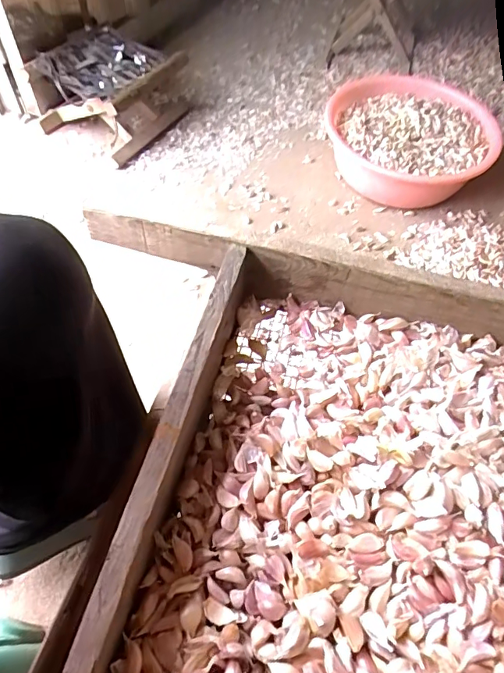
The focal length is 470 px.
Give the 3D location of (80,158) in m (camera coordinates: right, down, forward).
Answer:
(-0.395, -0.409, 1.087)

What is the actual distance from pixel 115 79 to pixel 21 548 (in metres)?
0.912

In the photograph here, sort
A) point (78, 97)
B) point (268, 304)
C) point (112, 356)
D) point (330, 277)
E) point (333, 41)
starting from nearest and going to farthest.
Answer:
point (112, 356) < point (330, 277) < point (268, 304) < point (78, 97) < point (333, 41)

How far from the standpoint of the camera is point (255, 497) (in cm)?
36.1

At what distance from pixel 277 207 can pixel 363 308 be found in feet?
2.058

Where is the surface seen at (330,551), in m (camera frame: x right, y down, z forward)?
(0.055, 0.151, 0.336)

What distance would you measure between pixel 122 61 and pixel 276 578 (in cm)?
102.1

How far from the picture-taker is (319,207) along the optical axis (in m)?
1.043

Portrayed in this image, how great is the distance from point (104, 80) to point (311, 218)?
20.76 inches

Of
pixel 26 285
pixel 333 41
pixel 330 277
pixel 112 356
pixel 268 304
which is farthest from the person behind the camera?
pixel 333 41

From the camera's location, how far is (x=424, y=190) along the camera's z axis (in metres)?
0.973

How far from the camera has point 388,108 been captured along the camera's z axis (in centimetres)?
107.0

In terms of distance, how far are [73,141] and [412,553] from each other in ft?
3.465

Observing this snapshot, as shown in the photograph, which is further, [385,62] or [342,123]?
[385,62]

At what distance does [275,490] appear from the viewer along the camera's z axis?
361mm

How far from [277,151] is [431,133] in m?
0.345

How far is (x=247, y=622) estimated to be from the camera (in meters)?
0.317

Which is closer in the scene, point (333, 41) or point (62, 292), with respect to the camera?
point (62, 292)

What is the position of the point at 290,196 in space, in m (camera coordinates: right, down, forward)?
(0.086, -0.311, 1.053)

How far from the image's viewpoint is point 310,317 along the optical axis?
0.459 m

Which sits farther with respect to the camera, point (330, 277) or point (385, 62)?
point (385, 62)

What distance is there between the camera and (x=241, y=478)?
36.8 centimetres

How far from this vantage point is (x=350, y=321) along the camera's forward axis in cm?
46.5
